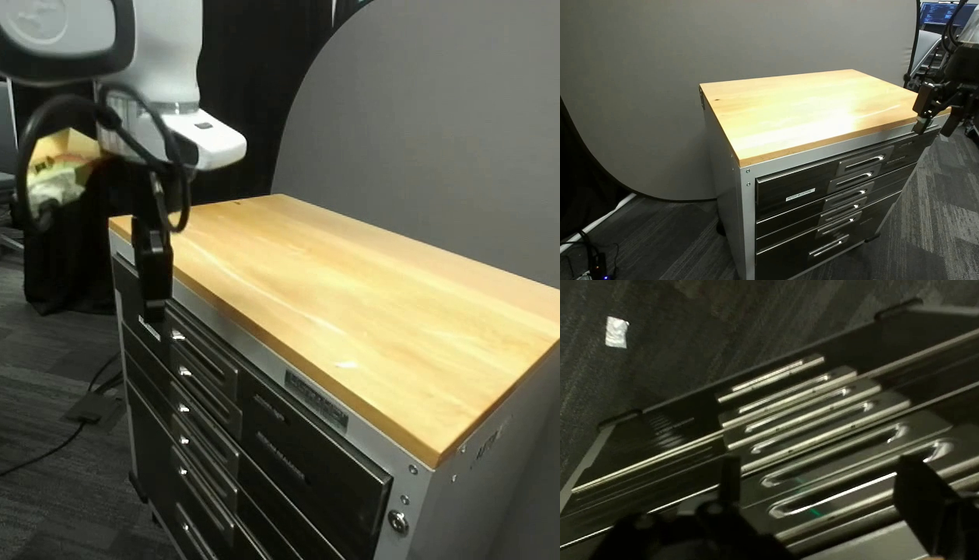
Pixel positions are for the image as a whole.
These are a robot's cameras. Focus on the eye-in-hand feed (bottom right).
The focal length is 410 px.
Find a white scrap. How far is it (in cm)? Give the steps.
Location: (616, 333)
Edge pixels: (615, 347), (618, 318)
Apparent size = √((618 - 615)² + (347 - 318)²) = 29 px
True size ≈ 7.4 cm
Depth = focal length × true size / apparent size = 410 × 7.4 / 29 = 104.6 cm
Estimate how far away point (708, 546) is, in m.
0.11
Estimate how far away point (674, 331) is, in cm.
109.0
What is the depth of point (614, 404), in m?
1.14
